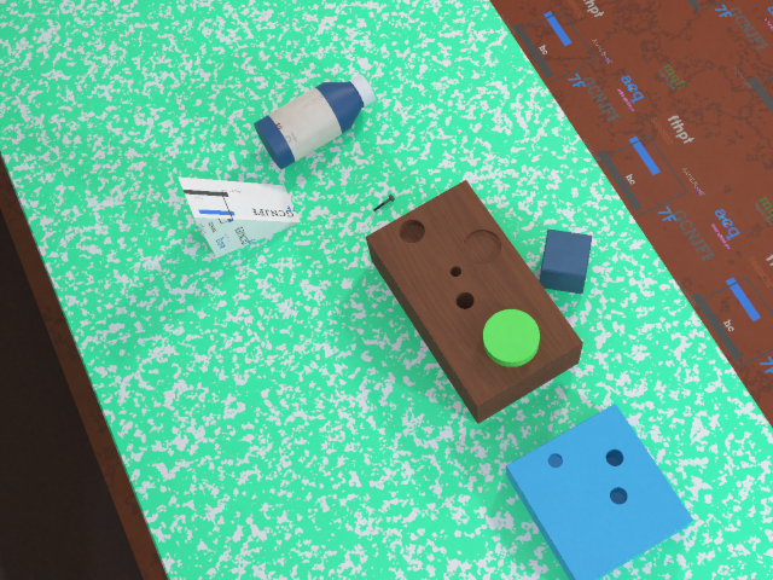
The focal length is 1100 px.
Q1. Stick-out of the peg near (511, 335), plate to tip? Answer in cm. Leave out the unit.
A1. 1.2

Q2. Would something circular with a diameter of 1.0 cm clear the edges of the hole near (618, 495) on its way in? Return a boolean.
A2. true

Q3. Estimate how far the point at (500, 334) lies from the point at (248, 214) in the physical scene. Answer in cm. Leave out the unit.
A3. 26.7

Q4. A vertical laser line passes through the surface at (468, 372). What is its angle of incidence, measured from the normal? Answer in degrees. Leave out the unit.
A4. 0

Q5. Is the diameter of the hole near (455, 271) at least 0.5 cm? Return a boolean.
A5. true

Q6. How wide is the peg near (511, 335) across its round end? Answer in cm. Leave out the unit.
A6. 4.8

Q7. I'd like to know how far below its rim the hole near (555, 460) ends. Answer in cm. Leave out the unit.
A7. 0.8

